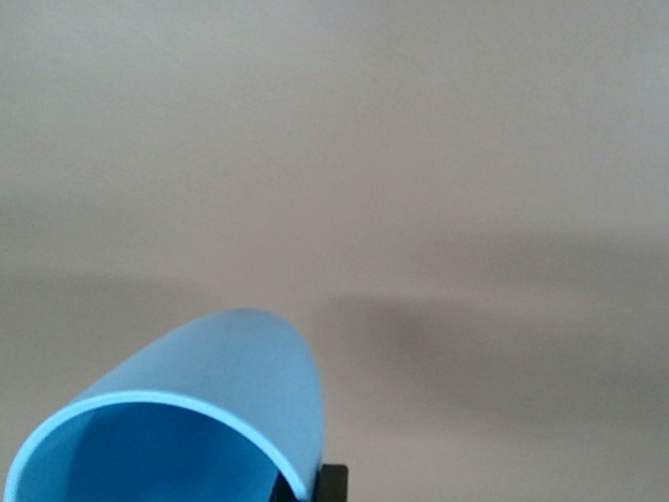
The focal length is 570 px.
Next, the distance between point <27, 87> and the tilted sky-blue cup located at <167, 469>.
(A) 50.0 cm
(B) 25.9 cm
B
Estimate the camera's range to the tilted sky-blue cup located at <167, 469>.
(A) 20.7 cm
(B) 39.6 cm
A
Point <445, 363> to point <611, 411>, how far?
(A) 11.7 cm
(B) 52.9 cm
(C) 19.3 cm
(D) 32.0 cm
A
